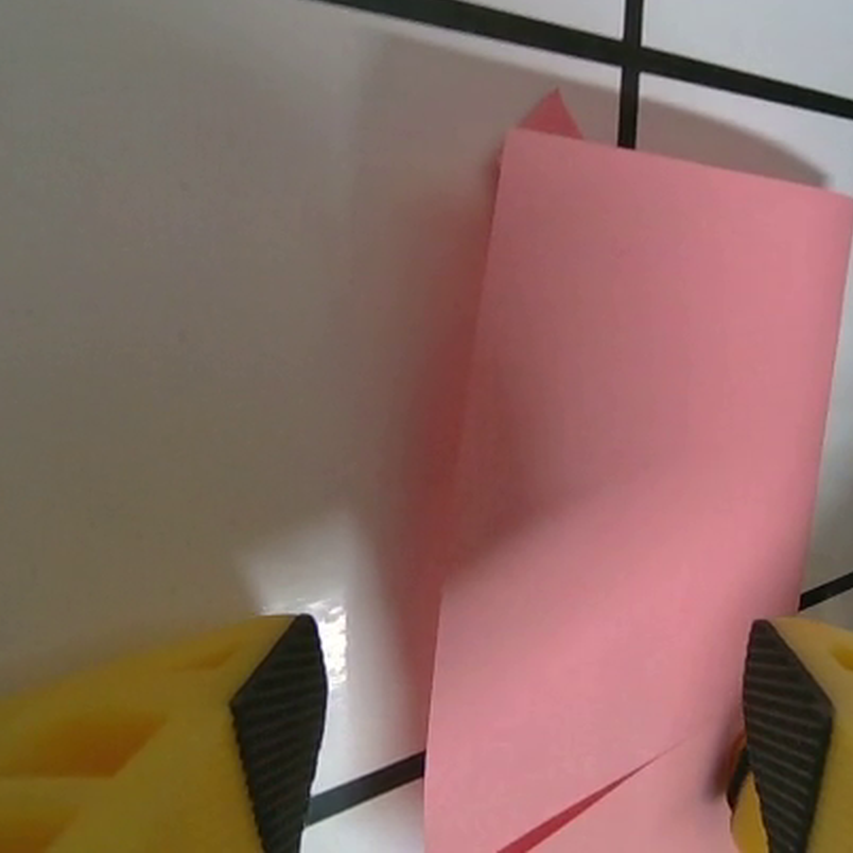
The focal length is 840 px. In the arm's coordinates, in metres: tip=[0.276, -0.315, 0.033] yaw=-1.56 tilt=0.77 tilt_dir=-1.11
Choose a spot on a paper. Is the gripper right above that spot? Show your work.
Paper: pixel (654, 474)
Going straight down, the gripper lands at: (415, 585)
Offset right in the image ≈ 0.042 m
Offset up in the image ≈ 0.008 m
Image right, in the arm's axes = (cos(yaw), sin(yaw)) = (cos(-1.56), sin(-1.56)) = (0.011, -1.000)
Image up, in the arm's axes = (-sin(yaw), cos(yaw)) = (1.000, 0.011)
Move = offset right * image right + offset up * image up = 0.042 * (0.011, -1.000) + 0.008 * (1.000, 0.011) = (0.008, -0.042) m
Goal = tip + move = (0.276, -0.315) + (0.008, -0.042) = (0.284, -0.357) m
Length of the move = sqrt(0.008^2 + (-0.042)^2) = 0.043 m
Lined up (within 0.02 m)? 0.043 >= 0.02, so no
